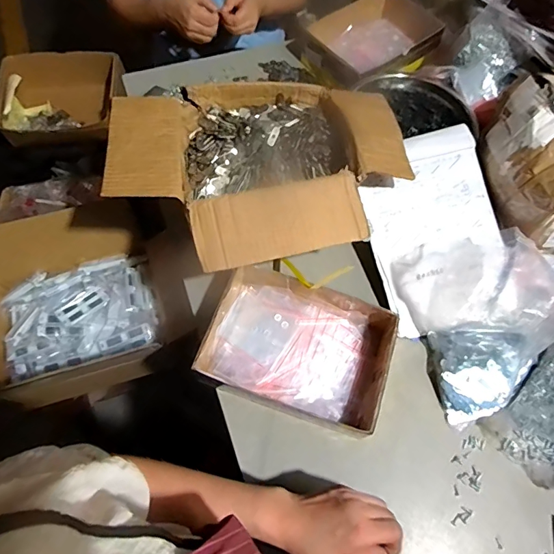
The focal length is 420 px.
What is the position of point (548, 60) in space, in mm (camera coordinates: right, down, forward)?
(458, -365, 710)

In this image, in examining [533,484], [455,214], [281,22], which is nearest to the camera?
[533,484]

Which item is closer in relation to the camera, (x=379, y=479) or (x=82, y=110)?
(x=379, y=479)

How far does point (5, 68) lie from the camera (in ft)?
3.491

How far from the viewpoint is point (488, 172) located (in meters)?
0.695

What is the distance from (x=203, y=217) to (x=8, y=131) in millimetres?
764

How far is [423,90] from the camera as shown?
0.778 meters

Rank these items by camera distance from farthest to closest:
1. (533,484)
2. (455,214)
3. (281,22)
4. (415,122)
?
1. (281,22)
2. (415,122)
3. (455,214)
4. (533,484)

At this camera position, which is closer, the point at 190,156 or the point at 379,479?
the point at 379,479

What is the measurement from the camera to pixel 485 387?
1.966 ft

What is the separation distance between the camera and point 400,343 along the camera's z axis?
2.132 ft

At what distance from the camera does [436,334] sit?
0.635 m

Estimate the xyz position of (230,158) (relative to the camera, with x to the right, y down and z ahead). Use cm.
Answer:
(-7.5, -19.2, 68.6)

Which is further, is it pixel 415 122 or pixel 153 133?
pixel 415 122

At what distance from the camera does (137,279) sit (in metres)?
0.857

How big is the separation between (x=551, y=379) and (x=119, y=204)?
789mm

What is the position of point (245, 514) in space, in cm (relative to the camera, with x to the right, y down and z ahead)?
(-3.3, 25.5, 45.6)

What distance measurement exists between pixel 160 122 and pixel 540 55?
645 millimetres

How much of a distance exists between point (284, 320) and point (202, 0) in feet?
2.236

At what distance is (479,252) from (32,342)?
81.1 centimetres

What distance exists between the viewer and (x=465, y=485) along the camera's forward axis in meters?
0.572

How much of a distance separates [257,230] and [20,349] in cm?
55.3

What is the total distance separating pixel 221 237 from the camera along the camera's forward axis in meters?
0.547
